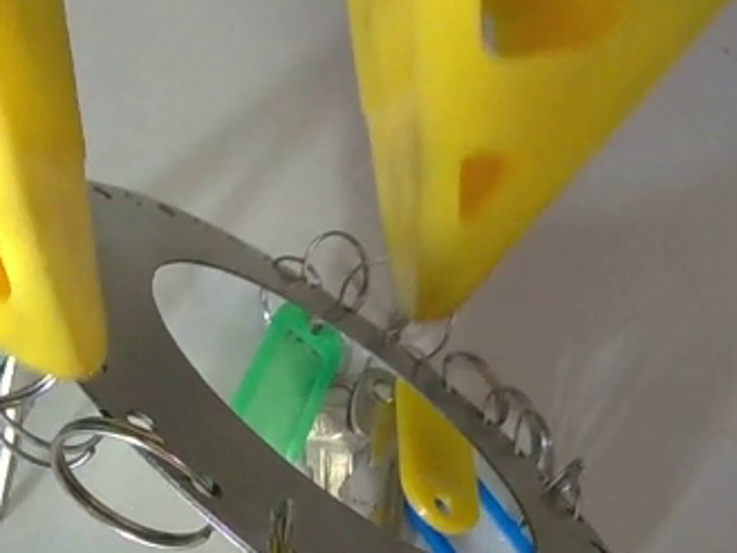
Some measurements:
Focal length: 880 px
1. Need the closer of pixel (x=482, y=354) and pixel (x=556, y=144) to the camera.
Pixel (x=556, y=144).
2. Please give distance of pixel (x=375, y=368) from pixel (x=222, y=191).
7 cm.
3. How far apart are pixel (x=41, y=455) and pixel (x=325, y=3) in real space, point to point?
17 cm.
